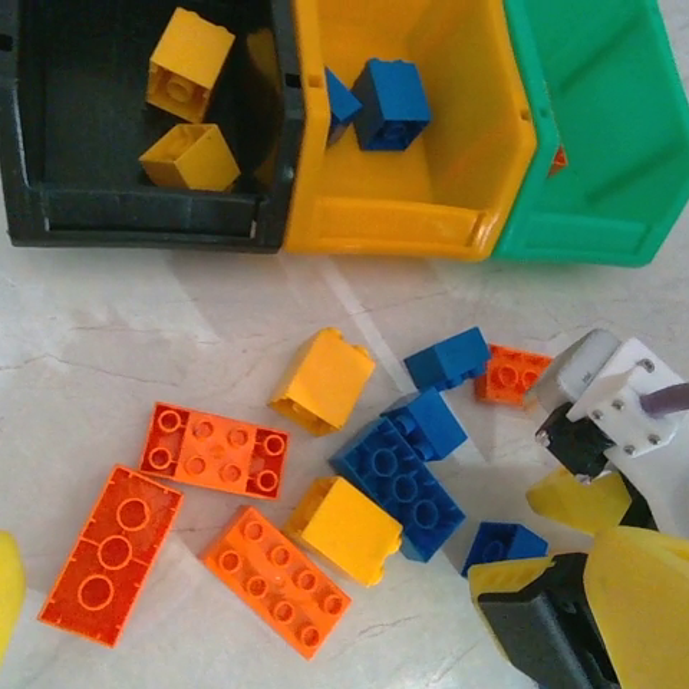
Prompt: Using clock directions with 12 straight ahead, is the black bin at (x=20, y=144) nearer 9 o'clock or 3 o'clock for someone in front of the camera facing it?
Response: 3 o'clock

Prompt: Which side edge of the image, right or left, would the yellow bin at (x=480, y=129) reach first if pushed sideways along the shortest route out?
Response: right

